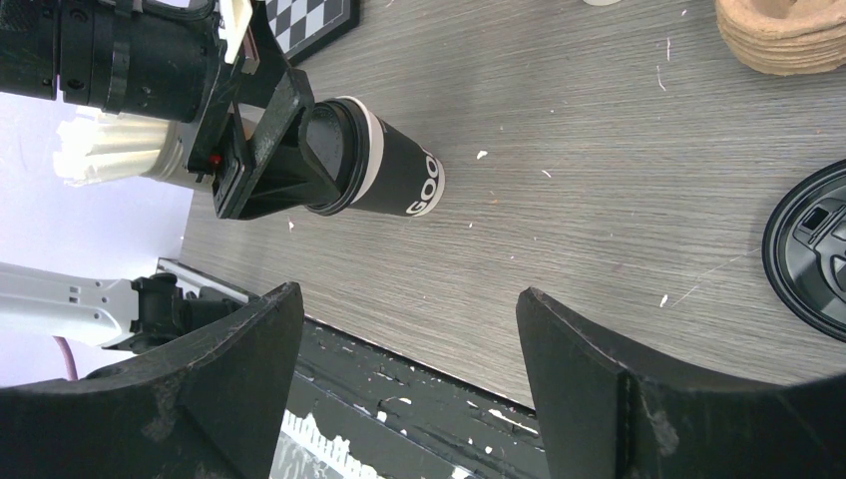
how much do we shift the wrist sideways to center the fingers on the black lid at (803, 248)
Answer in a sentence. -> In the left-right direction, the black lid at (803, 248) is displaced from the claw by 8.0 in to the right.
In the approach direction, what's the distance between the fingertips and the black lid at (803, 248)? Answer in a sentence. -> The axial distance from the jaws to the black lid at (803, 248) is 2.2 in.
